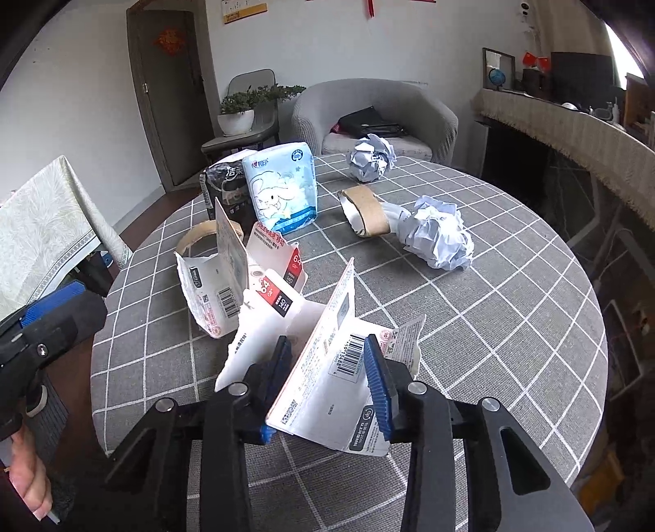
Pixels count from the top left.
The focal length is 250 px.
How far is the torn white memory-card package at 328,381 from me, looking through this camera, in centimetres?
11.6 centimetres
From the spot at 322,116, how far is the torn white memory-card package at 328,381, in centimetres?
124.2 centimetres
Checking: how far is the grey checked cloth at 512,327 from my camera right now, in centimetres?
12.6 centimetres
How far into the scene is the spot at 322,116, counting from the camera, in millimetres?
1044 millimetres
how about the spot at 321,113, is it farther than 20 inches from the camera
yes
